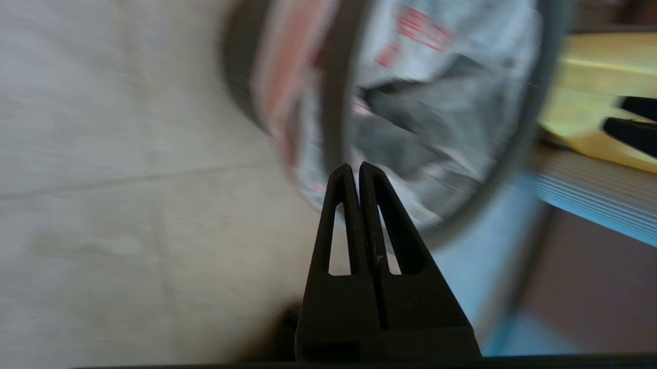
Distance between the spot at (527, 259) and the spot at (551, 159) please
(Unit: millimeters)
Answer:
543 mm
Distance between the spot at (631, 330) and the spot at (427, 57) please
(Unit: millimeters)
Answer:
1151 mm
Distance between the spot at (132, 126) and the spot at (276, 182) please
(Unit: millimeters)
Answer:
210 mm
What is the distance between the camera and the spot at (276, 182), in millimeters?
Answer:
526 mm
